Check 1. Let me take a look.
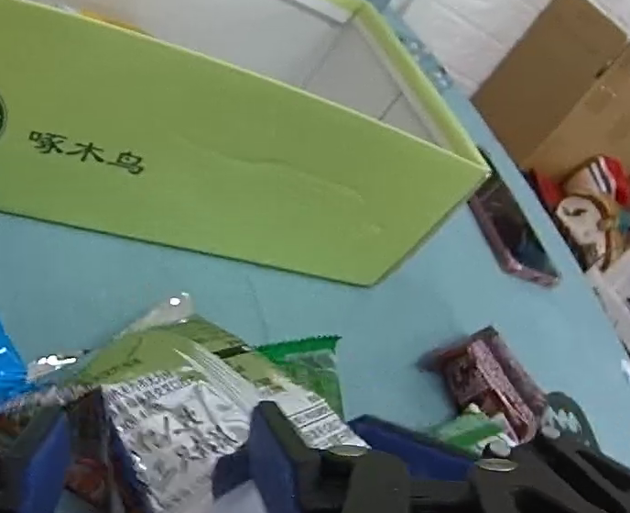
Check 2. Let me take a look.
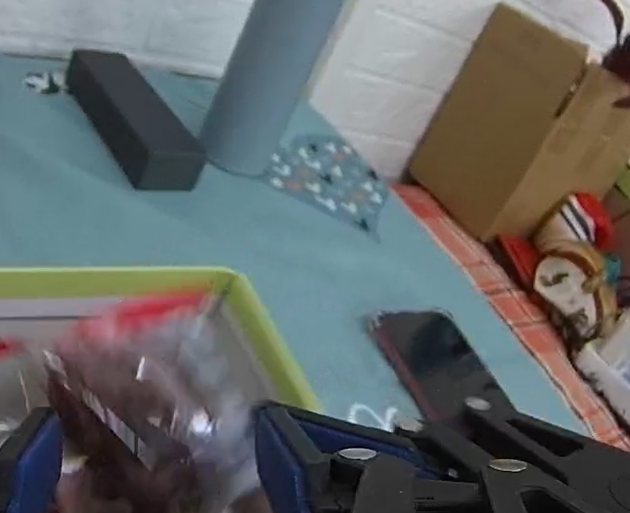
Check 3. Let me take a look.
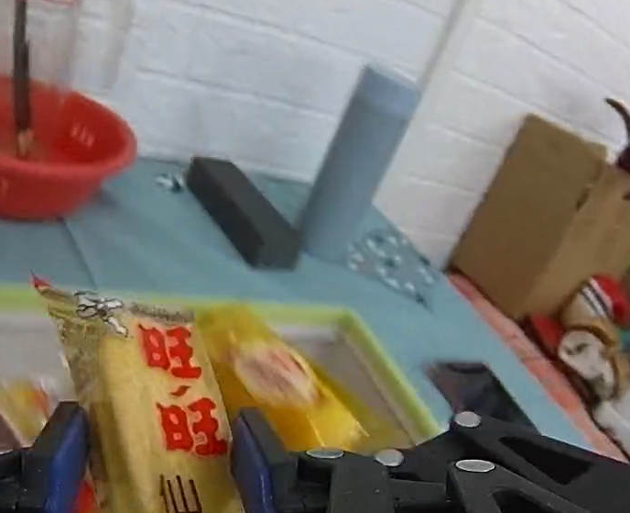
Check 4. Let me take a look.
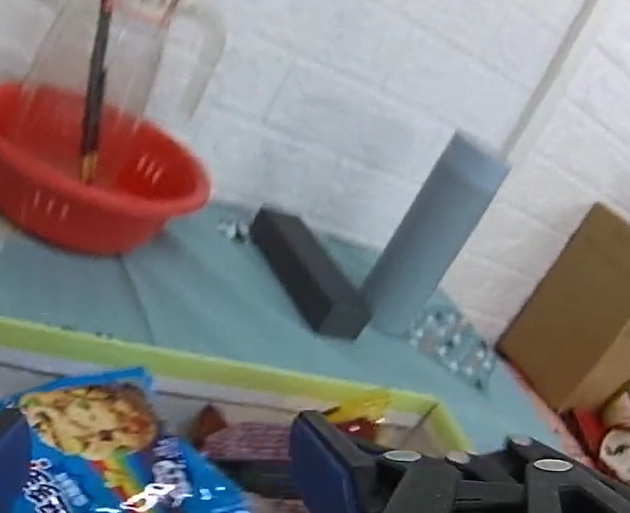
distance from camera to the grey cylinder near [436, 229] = 58.4 cm
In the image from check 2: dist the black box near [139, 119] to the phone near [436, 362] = 25.4 cm
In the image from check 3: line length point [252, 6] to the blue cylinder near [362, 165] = 19.5 cm
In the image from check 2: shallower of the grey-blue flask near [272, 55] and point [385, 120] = The grey-blue flask near [272, 55]
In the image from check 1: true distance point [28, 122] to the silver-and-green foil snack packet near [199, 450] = 13.5 cm
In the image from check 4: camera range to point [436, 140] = 73.3 cm
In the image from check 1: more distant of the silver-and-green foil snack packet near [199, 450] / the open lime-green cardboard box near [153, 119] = The open lime-green cardboard box
